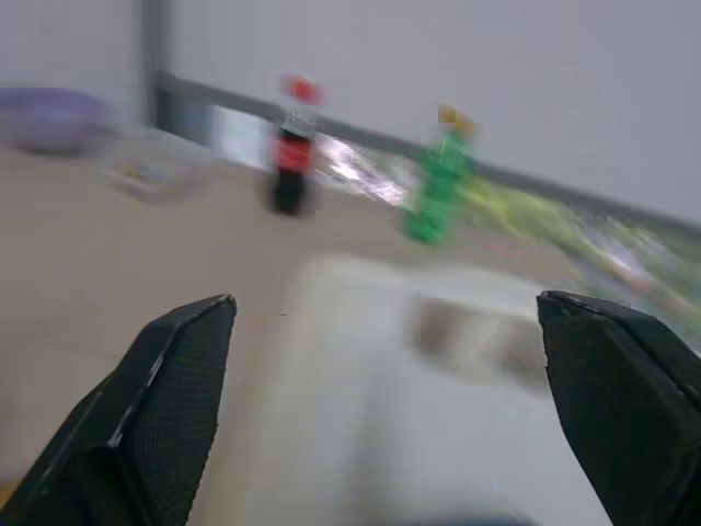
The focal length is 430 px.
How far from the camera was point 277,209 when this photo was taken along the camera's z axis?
0.53 meters

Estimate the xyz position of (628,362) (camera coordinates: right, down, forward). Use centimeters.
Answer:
(4.5, 1.6, 6.8)

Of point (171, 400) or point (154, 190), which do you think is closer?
point (171, 400)

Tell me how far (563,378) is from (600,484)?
0.78 inches

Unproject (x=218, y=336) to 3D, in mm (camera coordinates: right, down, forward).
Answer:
(-27, 16, 92)

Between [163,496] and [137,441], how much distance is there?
12mm

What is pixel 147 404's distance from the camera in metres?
0.06

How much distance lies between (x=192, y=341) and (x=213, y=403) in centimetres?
1.7

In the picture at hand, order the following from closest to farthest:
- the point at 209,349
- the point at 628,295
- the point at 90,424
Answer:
the point at 90,424
the point at 209,349
the point at 628,295

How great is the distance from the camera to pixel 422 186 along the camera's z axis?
0.53 m

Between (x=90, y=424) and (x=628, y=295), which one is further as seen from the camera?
(x=628, y=295)

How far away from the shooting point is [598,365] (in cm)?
7.5

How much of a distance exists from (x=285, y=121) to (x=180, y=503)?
469mm

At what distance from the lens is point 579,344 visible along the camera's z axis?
0.267ft

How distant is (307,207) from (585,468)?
1.692 ft

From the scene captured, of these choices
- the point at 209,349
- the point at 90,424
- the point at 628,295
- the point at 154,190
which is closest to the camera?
the point at 90,424

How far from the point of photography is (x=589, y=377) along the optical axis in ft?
0.26

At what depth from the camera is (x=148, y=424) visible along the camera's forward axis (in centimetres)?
6.2

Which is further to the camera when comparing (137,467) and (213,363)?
(213,363)

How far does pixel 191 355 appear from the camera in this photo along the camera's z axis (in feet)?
0.25

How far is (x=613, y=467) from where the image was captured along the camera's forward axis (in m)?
0.07

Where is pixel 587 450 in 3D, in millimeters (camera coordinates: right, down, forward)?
(44, 34, 78)

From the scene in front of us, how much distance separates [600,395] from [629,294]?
3.288 ft
